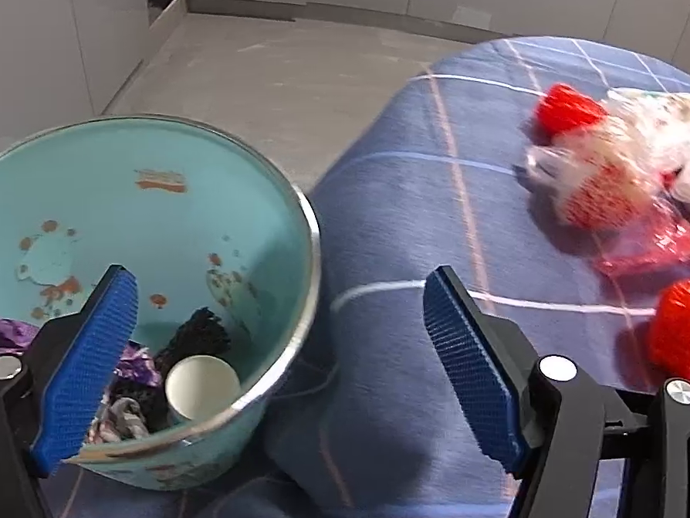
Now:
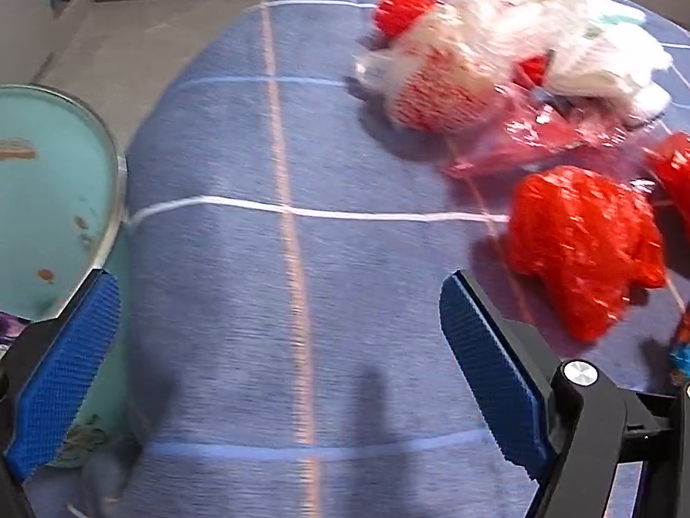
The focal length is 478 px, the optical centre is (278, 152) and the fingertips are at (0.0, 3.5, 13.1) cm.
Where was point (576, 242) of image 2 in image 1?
out of view
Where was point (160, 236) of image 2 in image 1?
[388, 317]
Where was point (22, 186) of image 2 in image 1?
[162, 216]
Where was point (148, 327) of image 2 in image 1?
[387, 403]
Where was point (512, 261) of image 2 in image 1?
[650, 353]
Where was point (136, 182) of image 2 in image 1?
[348, 256]
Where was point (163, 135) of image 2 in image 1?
[365, 209]
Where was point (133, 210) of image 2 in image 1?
[350, 284]
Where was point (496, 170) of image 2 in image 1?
[639, 272]
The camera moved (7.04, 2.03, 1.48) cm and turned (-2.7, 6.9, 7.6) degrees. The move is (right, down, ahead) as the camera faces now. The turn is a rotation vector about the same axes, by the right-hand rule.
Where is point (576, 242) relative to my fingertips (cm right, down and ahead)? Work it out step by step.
Same point in image 1: out of view, so can't triangulate
Estimated depth ~ 13.5 cm
Right of the camera ~ 9.9 cm
Down from the camera ~ 3.0 cm
From the fingertips = (right, down, depth) - fingertips = (9.9, 3.0, 13.5) - (0.0, 3.5, 13.1) = (9.9, -0.5, 0.4) cm
Between the fingers? no
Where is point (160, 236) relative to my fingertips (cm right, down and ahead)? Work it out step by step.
Same point in image 1: (388, 317)
Lens distortion: small
Without the rotation = (388, 317) rotated by (2.7, -6.9, -7.6) degrees = (346, 277)
Disparity in x = 346 - 160 = 186 px
Pixels from centre = 346 - 278 = 68 px
Depth = (focal length * move right - pixels from centre * move ahead) / disparity = (478 * 7.04 - 68 * 1.48) / 186 = (3365.12 - 100.64) / 186 = 3264.48 / 186 = 17.6 cm
Right of the camera ~ -4.5 cm
Down from the camera ~ 3.2 cm
From the fingertips = (right, down, depth) - fingertips = (-4.5, 3.2, 17.6) - (0.0, 3.5, 13.1) = (-4.5, -0.3, 4.5) cm
Between the fingers? no
